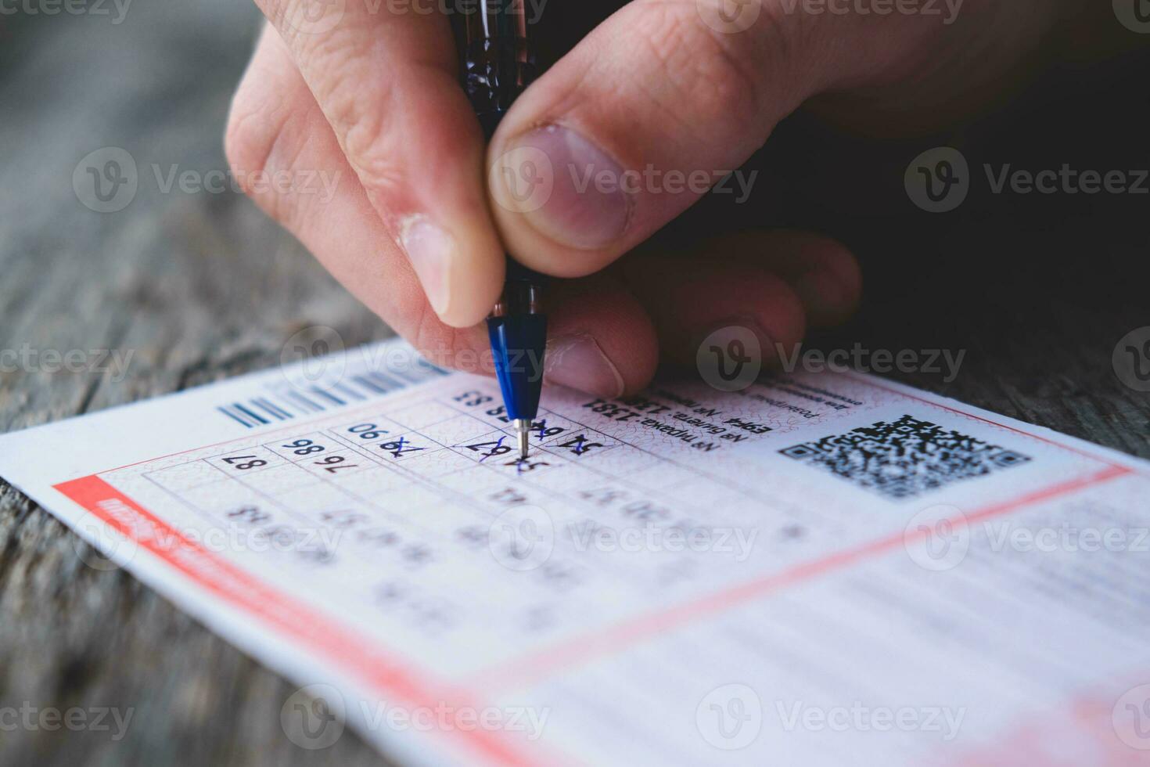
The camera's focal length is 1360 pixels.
From where the picture was taken, the qr code is about 15.3 cm away.
